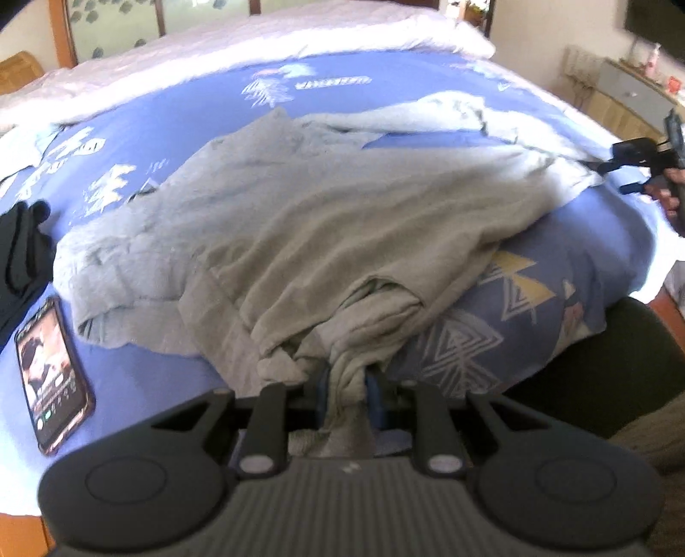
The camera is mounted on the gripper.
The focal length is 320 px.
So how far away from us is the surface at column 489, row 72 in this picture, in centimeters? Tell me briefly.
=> Approximately 75.4 cm.
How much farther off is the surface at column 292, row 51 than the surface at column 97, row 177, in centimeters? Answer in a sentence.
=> It's 33.0 cm farther away.
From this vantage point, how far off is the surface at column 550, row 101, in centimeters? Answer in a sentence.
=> It's 64.6 cm away.
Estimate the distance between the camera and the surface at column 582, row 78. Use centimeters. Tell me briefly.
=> Looks like 111.2 cm.
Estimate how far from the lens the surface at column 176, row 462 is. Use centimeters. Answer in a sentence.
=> It's about 5.5 cm away.
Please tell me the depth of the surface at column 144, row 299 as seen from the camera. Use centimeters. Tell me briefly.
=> About 22.2 cm.
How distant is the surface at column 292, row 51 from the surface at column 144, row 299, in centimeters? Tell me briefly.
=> Around 85.4 cm, point to point.
